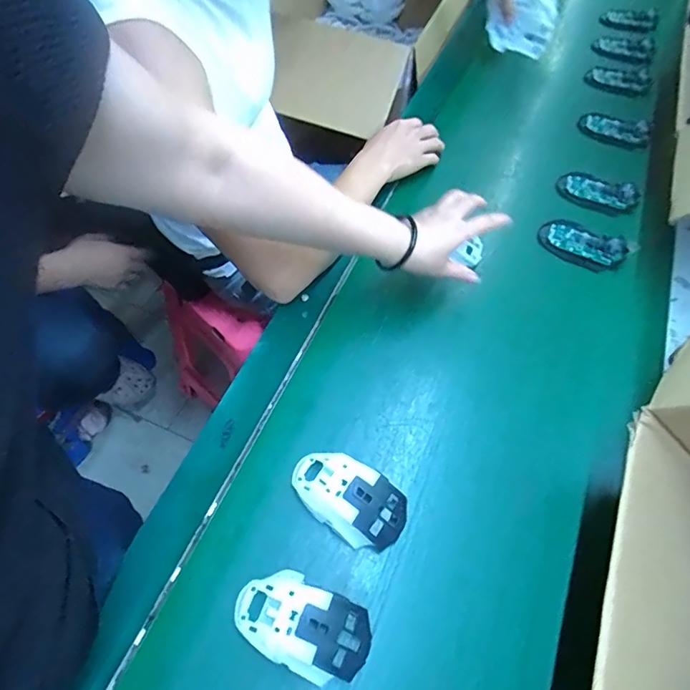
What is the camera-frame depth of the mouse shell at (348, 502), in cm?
46.4
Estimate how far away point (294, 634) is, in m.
0.39
